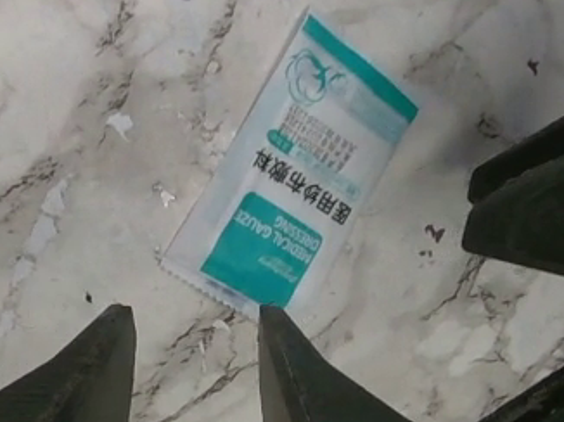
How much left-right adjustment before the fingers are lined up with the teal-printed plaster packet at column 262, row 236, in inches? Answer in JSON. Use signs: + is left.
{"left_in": -0.7}
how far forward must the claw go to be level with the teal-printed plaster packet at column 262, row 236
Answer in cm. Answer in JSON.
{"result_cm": 6.9}
